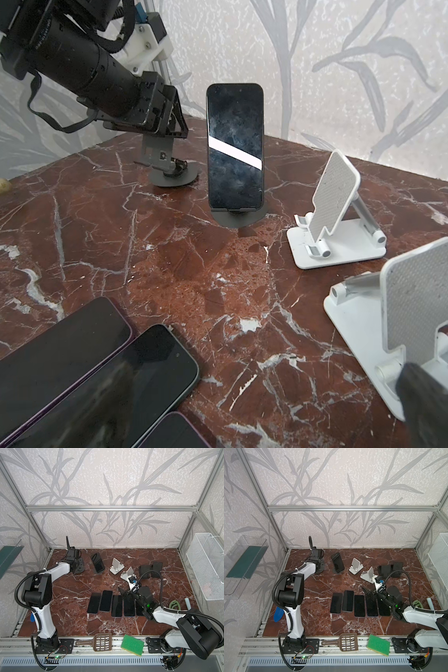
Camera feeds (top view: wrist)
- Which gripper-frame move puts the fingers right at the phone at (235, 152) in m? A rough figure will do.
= 0.04 to the left / 0.01 up / 0.27 forward
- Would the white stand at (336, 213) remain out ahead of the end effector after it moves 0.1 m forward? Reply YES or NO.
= YES.
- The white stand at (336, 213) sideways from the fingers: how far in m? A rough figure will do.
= 0.07 to the right
